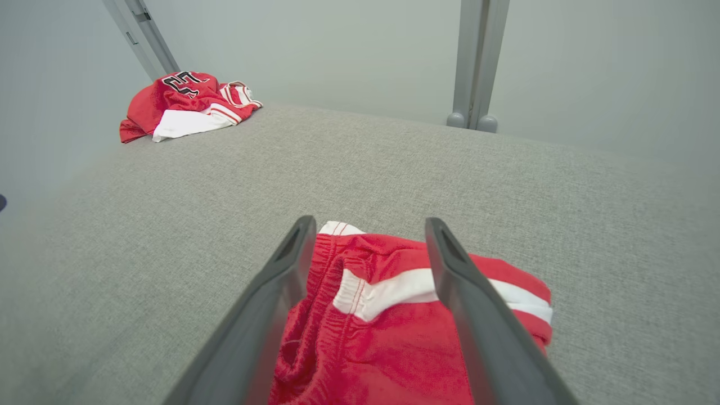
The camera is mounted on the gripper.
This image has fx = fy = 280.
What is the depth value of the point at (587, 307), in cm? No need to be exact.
Approximately 17 centimetres.
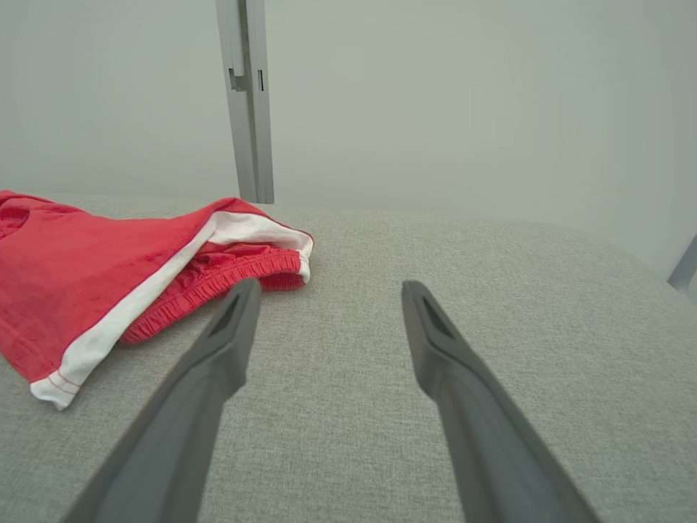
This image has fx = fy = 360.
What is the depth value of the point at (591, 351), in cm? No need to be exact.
Approximately 27 centimetres.
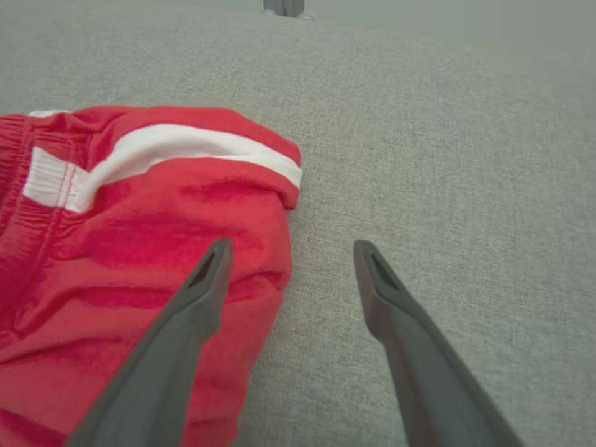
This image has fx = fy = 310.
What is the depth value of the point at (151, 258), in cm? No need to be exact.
Approximately 12 centimetres.
